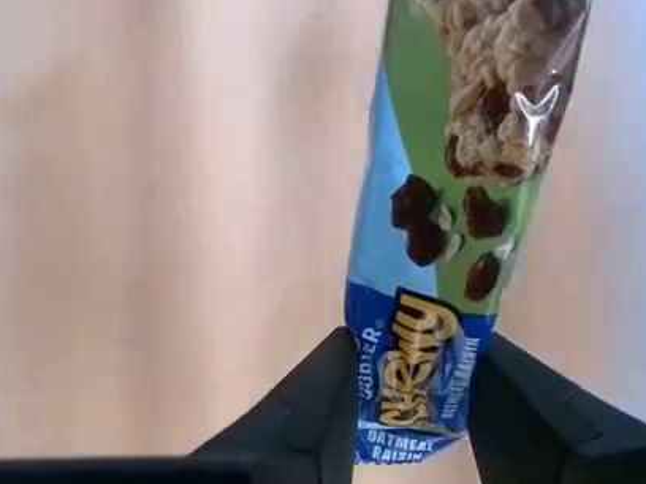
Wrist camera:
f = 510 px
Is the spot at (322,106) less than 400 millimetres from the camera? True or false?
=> True.
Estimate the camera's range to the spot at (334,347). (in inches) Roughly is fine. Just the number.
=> 4
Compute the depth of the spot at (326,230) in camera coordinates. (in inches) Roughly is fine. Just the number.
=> 8
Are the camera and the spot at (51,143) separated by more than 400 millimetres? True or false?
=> False.
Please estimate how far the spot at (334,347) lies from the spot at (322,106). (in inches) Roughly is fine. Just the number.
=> 5
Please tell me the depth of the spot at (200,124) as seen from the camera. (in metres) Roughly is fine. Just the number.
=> 0.20
